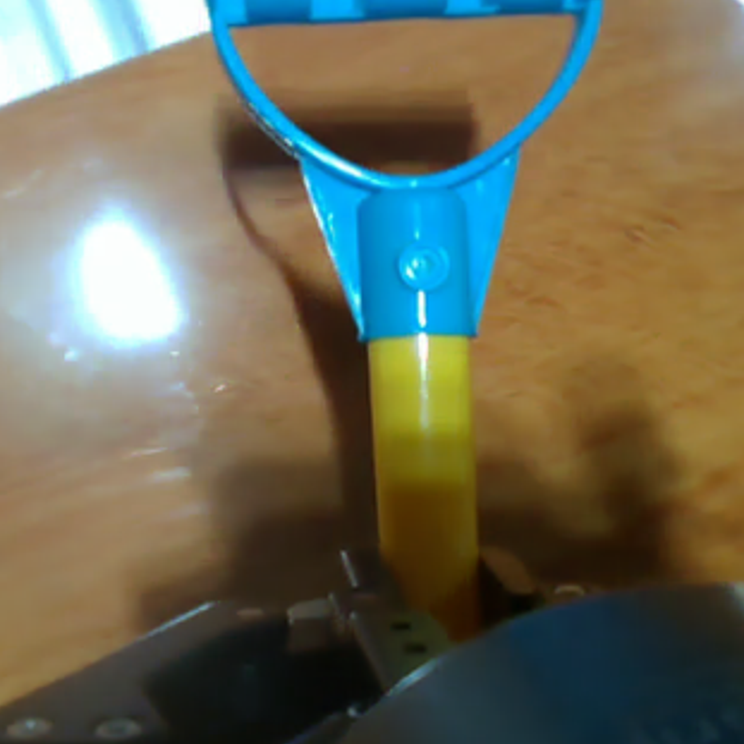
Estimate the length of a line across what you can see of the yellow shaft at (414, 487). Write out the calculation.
True span ≈ 1.5 cm
Edge pixels: (377, 489), (475, 485)
Apparent span = √((475 - 377)² + (489 - 485)²) = 98 px
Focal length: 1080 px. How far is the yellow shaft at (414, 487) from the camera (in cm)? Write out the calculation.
Distance from the camera = focal length × true span / apparent span = 1080 × 1.5 / 98 = 16.5 cm
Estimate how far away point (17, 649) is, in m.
0.33
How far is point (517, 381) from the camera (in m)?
0.34
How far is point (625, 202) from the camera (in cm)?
34.5
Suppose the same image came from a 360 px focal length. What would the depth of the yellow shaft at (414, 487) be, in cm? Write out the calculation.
Distance from the camera = focal length × true span / apparent span = 360 × 1.5 / 98 = 5.5 cm
